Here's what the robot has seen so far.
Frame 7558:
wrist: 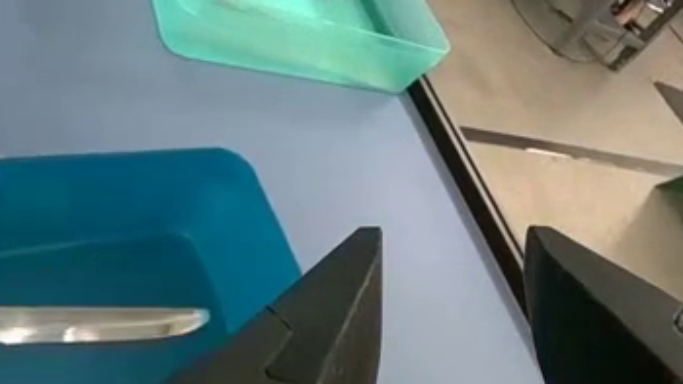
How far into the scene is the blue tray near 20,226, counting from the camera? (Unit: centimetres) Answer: 33.6 centimetres
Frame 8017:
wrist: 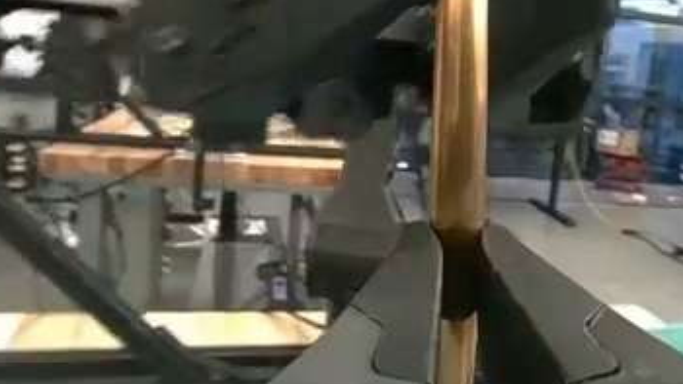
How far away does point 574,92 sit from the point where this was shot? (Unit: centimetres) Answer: 20.9 centimetres
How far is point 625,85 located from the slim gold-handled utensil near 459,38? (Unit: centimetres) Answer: 538.2 centimetres
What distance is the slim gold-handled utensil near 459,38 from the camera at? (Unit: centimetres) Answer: 9.3 centimetres
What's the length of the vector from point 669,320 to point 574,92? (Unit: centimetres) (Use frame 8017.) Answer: 314.9 centimetres
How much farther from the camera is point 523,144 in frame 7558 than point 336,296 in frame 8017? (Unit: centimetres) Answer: 197.2 centimetres
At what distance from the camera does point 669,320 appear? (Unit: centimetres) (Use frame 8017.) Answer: 291.0 centimetres
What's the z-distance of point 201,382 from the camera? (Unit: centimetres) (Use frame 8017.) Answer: 53.8 centimetres
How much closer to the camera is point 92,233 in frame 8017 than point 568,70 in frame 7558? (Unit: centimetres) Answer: 161.6 centimetres
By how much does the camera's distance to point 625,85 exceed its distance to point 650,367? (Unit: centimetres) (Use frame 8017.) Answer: 483.4 centimetres
